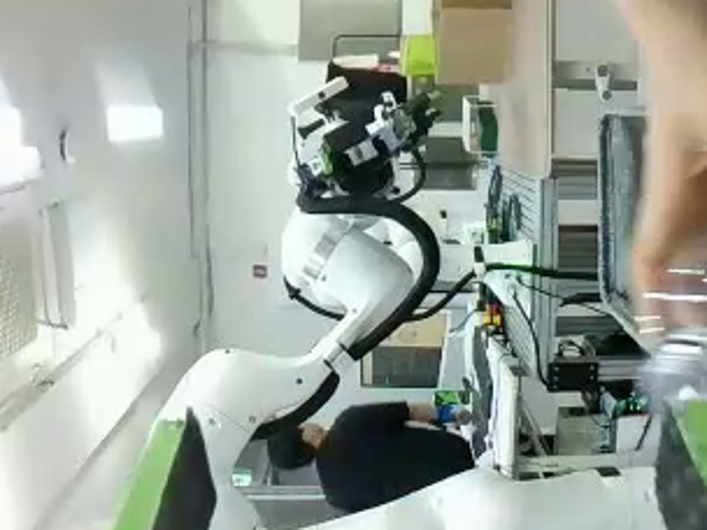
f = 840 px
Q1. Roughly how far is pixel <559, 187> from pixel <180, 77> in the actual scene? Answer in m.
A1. about 3.316m

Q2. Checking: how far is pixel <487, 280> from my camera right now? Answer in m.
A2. about 2.341m

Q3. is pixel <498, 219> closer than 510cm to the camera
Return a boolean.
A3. true

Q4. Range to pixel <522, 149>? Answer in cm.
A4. about 239.2cm

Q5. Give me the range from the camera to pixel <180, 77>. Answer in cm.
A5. about 495.0cm

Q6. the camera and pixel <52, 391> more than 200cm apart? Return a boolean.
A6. true

